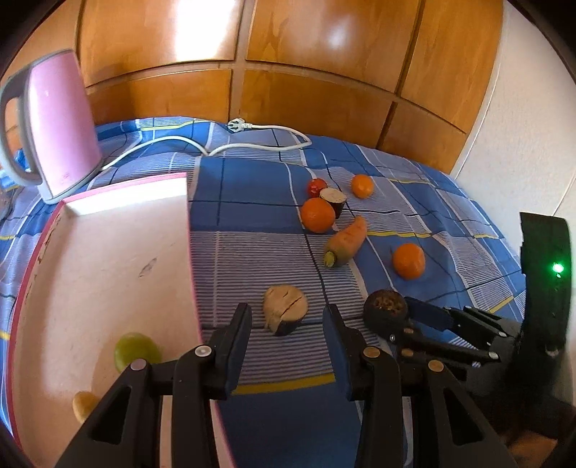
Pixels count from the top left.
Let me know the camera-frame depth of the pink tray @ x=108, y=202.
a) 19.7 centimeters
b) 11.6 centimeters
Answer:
a) 19.7 centimeters
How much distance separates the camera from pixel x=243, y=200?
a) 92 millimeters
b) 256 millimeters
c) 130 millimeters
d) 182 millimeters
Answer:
b) 256 millimeters
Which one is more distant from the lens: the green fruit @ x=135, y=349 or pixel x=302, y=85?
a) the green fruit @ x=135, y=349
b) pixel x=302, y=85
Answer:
b) pixel x=302, y=85
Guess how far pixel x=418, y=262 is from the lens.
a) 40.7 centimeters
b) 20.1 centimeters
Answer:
b) 20.1 centimeters
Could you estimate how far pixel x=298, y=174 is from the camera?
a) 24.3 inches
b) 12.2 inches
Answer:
b) 12.2 inches
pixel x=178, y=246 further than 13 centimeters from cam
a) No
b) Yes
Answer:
b) Yes
